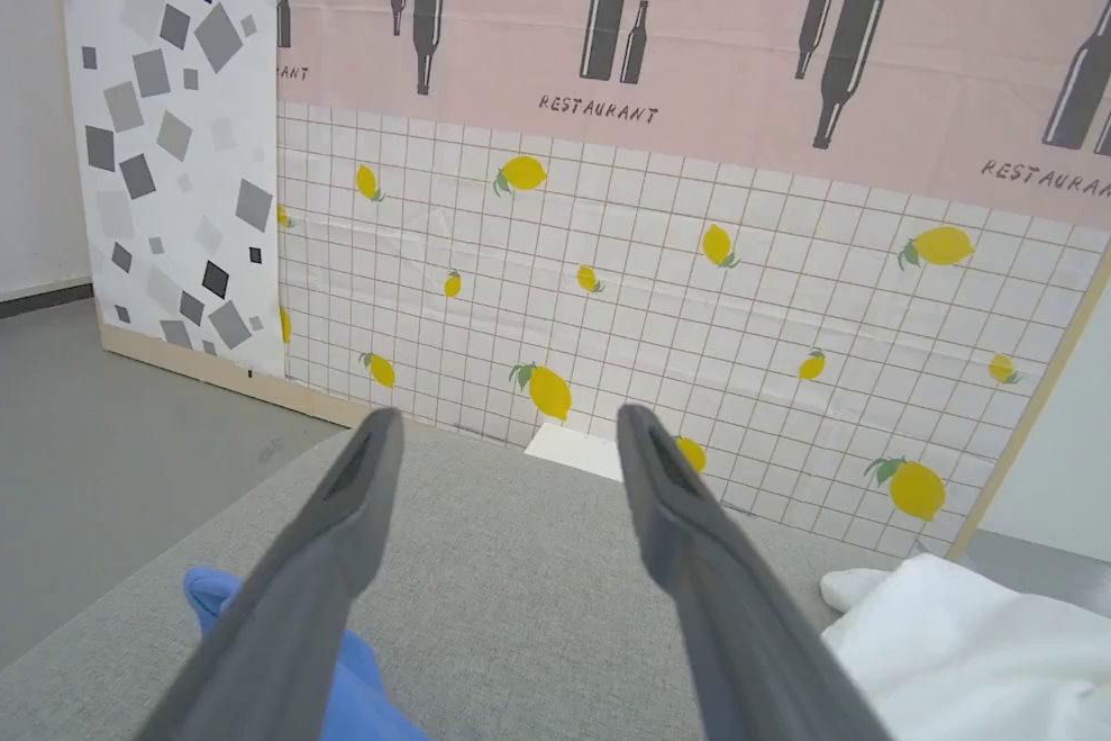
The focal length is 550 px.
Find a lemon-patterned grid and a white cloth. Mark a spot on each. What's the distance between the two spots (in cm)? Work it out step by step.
Lemon-patterned grid: at (683, 333), depth ≈ 89.0 cm
White cloth: at (1043, 717), depth ≈ 22.9 cm
Offset in the image plane ≈ 24.1 cm
Depth offset = 89.0 − 22.9 = 66.1 cm
Total distance = √(offset in the image plane² + depth offset²) = √(24.1² + 66.1²) = 70.4 cm
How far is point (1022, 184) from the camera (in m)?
0.674
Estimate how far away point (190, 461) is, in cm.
107.1
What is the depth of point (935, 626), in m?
0.283
